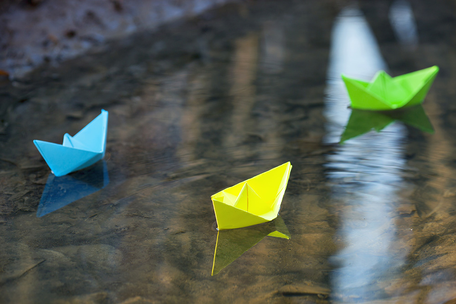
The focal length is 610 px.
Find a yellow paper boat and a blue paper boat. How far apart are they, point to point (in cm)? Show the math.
Yellow paper boat: pixel (251, 199), depth ≈ 79.1 cm
Blue paper boat: pixel (77, 148), depth ≈ 93.4 cm
Difference in the image plane ≈ 27.1 cm
Depth difference = 93.4 − 79.1 = 14.3 cm
Straight-line distance = √(difference in the image plane² + depth difference²) = √(27.1² + 14.3²) = 30.6 cm
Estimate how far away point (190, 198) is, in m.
0.867
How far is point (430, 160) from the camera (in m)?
0.941
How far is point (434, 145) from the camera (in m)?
0.992
